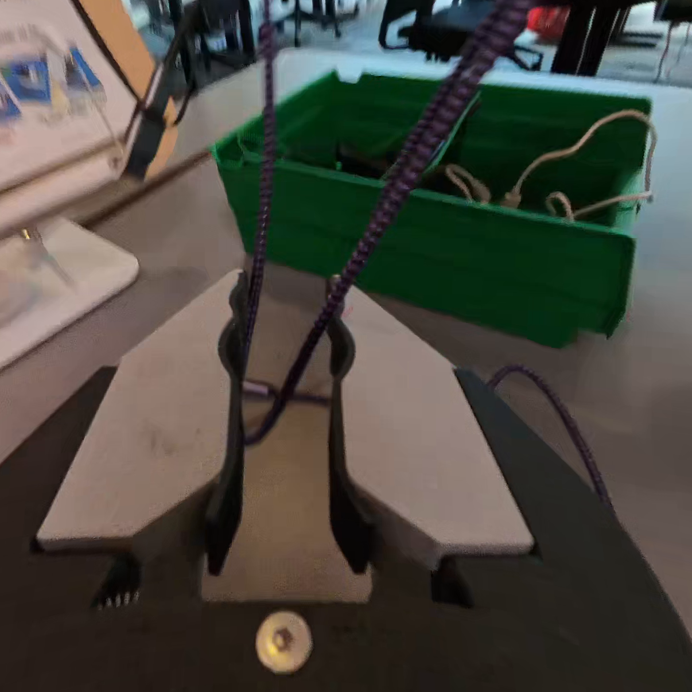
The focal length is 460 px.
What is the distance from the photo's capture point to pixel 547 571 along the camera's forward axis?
66 millimetres

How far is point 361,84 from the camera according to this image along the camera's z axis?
0.453 meters

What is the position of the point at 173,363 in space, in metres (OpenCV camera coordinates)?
(-0.036, 0.003, 0.091)

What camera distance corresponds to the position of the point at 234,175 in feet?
1.096

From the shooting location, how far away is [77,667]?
0.046 meters

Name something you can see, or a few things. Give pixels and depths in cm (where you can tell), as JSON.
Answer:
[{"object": "pale cord", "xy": [589, 135]}, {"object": "green bin", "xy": [424, 245], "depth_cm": 31.7}, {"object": "purple braided cable", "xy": [424, 138]}]

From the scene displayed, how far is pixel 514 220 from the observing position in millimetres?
272

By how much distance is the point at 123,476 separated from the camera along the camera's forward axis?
6.9 centimetres

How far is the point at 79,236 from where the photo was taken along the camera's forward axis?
16.48 inches

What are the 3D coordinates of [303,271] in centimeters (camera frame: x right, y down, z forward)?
(-4.2, -6.6, 39.2)

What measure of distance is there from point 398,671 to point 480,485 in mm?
31

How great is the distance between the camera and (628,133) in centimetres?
40.0
